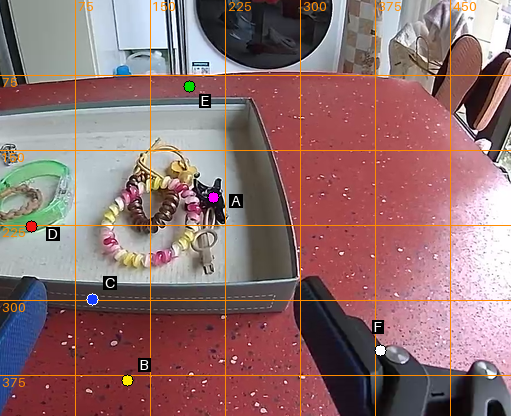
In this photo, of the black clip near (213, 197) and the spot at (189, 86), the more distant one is the spot at (189, 86).
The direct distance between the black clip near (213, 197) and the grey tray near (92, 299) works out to 11.3 centimeters.
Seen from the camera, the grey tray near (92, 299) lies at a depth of 18.5 centimeters.
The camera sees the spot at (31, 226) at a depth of 22.6 centimeters.
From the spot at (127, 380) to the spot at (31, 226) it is 13.9 centimeters.
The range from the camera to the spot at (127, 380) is 17.2 centimeters.
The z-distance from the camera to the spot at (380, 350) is 8.2 centimeters.
